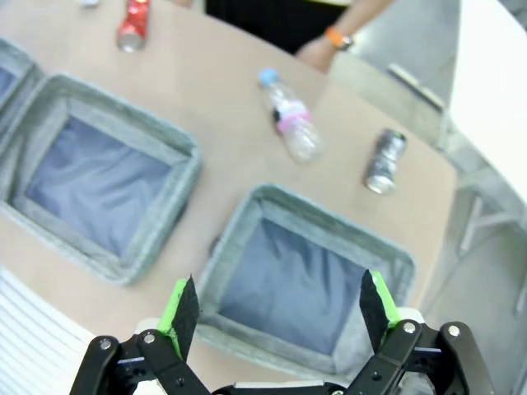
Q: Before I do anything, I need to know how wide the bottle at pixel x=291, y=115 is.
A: 5.4 cm wide.
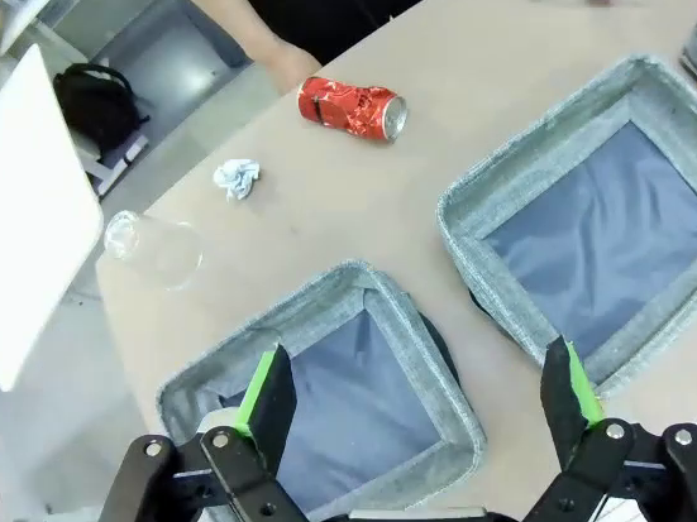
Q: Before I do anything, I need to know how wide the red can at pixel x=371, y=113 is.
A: 5.3 cm wide.
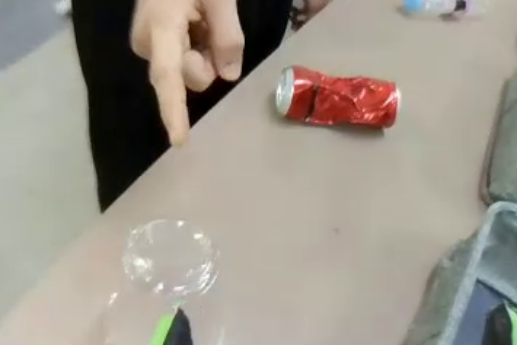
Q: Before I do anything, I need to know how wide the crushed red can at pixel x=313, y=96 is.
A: 4.9 cm wide.
